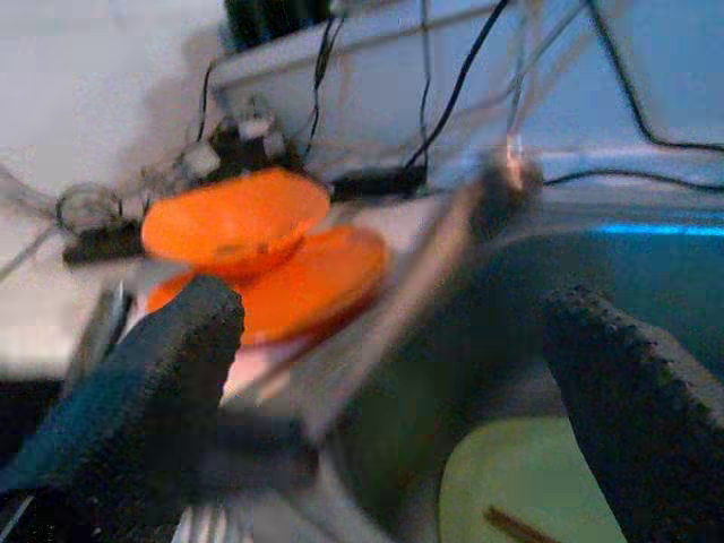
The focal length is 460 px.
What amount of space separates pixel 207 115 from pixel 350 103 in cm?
38.4

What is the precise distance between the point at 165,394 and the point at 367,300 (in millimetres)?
303

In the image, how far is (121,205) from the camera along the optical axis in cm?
80.5

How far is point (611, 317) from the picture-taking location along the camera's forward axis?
8.0 centimetres

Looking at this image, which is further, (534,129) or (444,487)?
(534,129)

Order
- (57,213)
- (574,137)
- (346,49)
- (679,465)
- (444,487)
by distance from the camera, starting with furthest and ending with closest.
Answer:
1. (57,213)
2. (346,49)
3. (574,137)
4. (444,487)
5. (679,465)

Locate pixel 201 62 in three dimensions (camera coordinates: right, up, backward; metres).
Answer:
(-0.309, 0.388, -0.882)

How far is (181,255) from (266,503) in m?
0.302

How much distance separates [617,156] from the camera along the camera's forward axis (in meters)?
0.461

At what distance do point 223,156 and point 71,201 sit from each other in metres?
0.266

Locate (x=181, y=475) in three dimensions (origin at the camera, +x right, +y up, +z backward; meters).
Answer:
(-0.028, -0.033, -0.070)

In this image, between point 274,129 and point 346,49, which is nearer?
point 346,49

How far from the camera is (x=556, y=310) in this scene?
9.3 centimetres

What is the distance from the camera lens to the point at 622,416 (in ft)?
0.241

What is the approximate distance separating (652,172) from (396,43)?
323 mm

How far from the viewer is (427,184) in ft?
2.014

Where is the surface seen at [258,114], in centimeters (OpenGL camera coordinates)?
(-19.2, 27.6, -84.9)

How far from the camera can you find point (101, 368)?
0.209 ft

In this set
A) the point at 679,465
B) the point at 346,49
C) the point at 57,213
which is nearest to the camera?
the point at 679,465

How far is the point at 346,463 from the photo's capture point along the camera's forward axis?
0.889 ft

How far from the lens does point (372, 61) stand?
0.597 meters

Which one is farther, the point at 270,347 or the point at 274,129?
the point at 274,129

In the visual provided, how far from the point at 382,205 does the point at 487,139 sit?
0.153 meters
